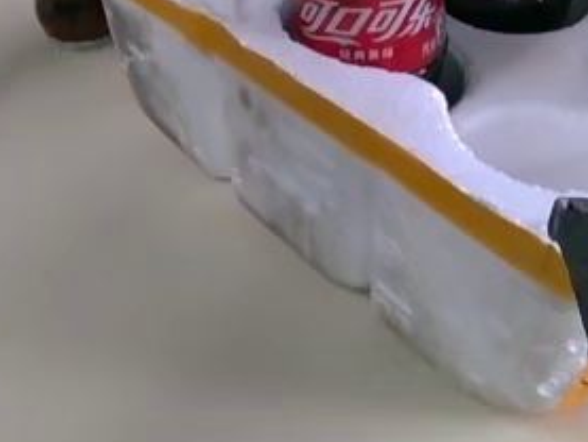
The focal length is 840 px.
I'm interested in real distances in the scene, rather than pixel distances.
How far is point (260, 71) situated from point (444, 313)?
9.8 cm

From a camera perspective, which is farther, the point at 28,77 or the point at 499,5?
the point at 28,77

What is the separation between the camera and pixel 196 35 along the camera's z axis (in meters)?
0.300

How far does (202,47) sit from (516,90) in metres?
0.111

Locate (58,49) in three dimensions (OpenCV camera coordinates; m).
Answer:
(-0.126, -0.093, 0.438)

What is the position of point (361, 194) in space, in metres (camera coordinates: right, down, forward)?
(0.021, -0.009, 0.278)

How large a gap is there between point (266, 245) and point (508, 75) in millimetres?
112

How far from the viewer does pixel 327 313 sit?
0.326m

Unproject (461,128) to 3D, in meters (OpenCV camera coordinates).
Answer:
(0.056, -0.032, 0.296)

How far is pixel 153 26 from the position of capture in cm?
32.5

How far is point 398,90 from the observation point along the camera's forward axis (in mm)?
264

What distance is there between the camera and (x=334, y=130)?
10.53 inches

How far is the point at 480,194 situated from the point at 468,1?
0.401 ft

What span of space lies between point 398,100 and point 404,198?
3.0 cm

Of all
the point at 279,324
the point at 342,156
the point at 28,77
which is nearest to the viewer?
the point at 342,156

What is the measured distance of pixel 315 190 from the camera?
0.987ft

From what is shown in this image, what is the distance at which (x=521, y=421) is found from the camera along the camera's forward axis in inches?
11.71

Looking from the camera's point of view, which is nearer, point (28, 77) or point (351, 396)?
point (351, 396)

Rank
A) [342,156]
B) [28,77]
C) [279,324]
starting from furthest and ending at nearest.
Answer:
[28,77] > [279,324] > [342,156]

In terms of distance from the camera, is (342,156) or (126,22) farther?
(126,22)

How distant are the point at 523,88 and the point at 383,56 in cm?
5.7

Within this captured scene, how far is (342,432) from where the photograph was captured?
293mm

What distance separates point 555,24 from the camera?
1.087 feet
